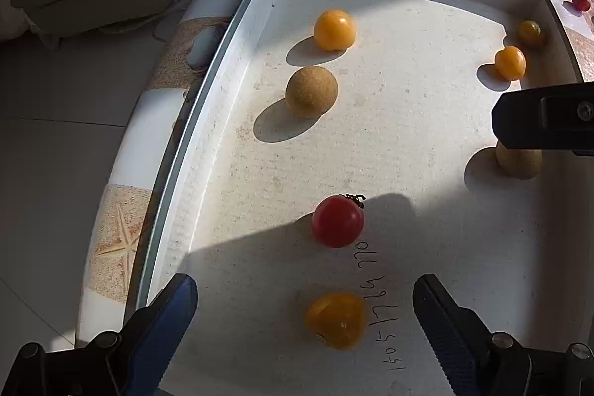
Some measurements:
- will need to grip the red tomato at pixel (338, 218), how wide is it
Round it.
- 2 cm
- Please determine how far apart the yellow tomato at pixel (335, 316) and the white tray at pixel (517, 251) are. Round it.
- About 10 cm apart.
